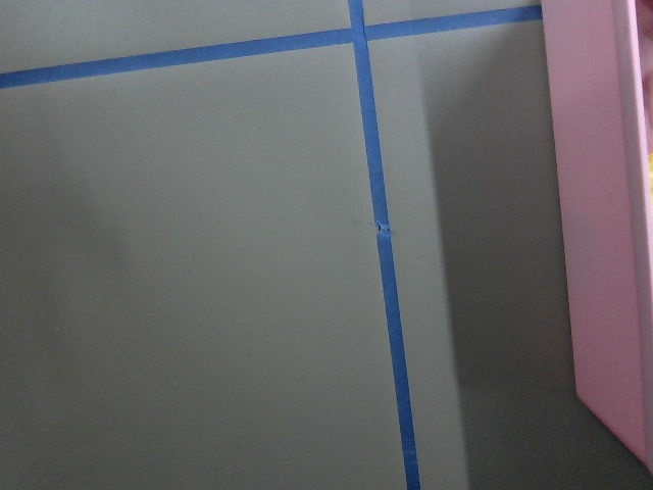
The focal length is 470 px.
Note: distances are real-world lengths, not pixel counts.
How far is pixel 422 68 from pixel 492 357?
0.212 metres

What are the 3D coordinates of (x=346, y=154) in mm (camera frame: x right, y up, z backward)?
(14, 65, -334)

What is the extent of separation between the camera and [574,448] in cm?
35.3

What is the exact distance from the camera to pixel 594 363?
313 mm

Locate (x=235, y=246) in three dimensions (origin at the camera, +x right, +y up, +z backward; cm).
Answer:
(-6.5, 0.1, -33.8)

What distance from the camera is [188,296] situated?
34.0cm

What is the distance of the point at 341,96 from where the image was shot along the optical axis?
330 mm

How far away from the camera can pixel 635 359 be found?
0.858 ft

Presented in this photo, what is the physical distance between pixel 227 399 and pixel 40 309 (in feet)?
0.487

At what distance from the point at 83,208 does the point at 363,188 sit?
0.198 m

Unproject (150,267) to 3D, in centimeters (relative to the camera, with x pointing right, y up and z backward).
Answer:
(-12.6, -1.4, -33.8)

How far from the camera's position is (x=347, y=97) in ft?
1.083

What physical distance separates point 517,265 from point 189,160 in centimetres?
24.5

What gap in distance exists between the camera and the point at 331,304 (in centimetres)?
34.2

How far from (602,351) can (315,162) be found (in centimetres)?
22.4

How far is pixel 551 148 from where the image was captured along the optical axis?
1.099ft

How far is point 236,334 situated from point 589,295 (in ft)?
0.789

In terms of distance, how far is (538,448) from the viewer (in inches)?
13.89
